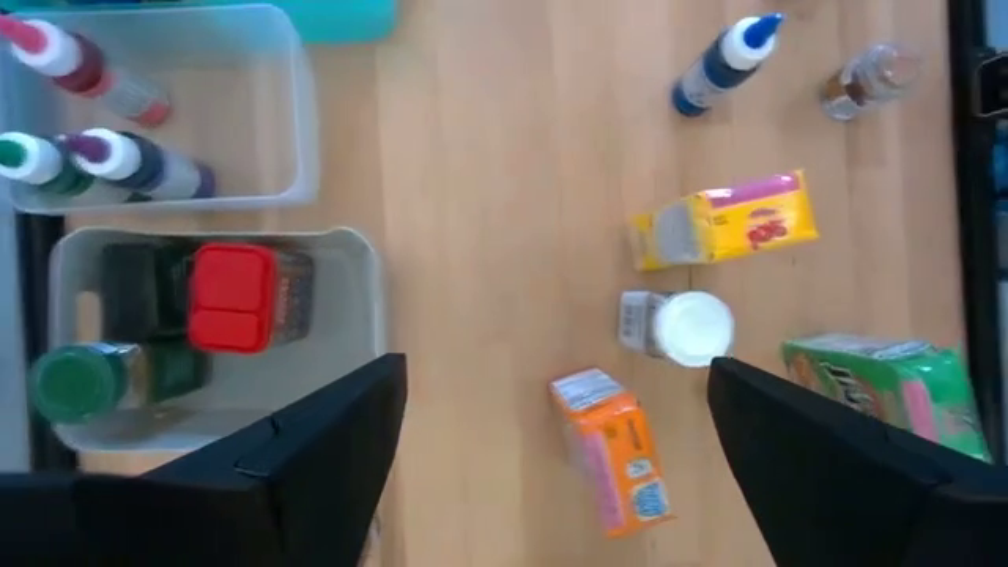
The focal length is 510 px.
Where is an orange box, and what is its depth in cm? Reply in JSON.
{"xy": [607, 422], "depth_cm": 27.9}
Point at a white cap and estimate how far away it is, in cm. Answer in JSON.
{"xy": [695, 322], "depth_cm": 29.8}
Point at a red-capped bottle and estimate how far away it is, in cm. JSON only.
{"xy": [57, 52], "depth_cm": 29.2}
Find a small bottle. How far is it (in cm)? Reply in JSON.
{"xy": [876, 77], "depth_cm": 35.9}
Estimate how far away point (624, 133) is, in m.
0.41
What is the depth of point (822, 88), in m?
0.41
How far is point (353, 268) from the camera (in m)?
0.39
